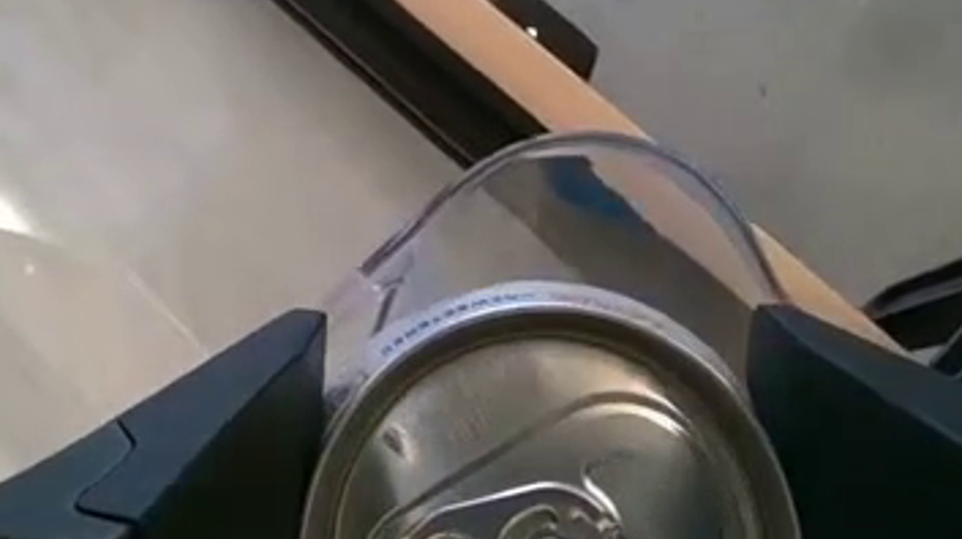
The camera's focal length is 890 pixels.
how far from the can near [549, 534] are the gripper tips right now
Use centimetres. 2.2 cm.
